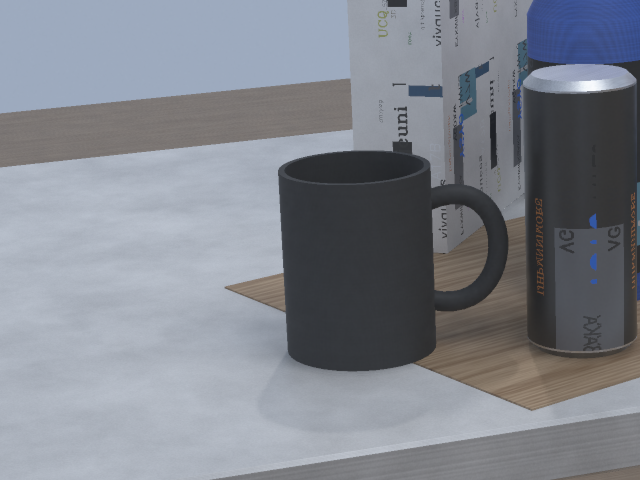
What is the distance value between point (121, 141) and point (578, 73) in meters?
4.112

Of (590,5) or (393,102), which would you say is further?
(393,102)

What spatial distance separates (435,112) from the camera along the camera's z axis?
1.052 meters

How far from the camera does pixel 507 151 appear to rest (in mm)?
1165

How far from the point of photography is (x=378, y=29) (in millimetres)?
1053

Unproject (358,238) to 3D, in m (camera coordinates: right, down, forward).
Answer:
(0.018, -0.001, 0.866)

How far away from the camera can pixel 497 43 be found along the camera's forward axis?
3.716 ft

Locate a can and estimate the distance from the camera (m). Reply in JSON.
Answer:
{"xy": [581, 209], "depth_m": 0.863}

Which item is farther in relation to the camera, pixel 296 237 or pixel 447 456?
pixel 296 237

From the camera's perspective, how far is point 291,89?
553.8 centimetres

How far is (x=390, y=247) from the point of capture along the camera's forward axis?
2.857 feet

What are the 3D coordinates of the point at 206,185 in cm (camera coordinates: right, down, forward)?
(-7.8, -3.7, 127.2)

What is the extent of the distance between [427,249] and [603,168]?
93mm

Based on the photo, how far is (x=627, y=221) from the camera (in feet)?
2.863

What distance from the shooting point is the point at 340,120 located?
5.058 meters

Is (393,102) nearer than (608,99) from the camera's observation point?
No

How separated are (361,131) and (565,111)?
239 mm

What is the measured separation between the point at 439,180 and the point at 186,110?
4274 mm
